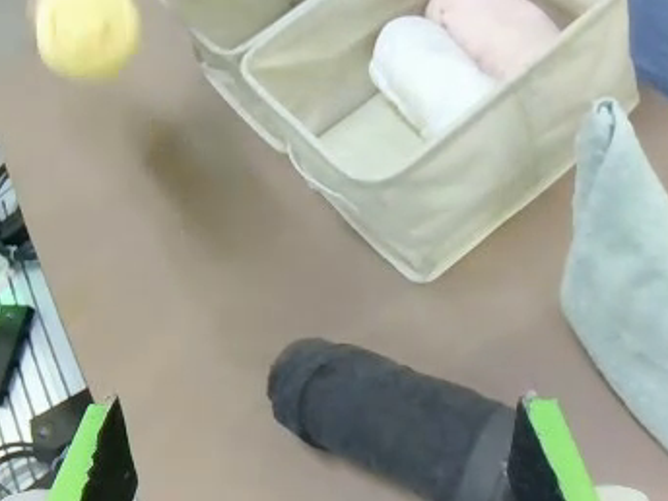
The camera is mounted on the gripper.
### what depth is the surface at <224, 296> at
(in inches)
25.8

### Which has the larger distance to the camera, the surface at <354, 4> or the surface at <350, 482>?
surface at <354, 4>

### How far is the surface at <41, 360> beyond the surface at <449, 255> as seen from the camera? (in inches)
12.5

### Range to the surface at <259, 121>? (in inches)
28.7

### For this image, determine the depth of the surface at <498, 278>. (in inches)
22.3

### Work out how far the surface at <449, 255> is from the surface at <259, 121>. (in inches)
10.7

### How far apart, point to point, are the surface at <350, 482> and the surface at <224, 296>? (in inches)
8.8

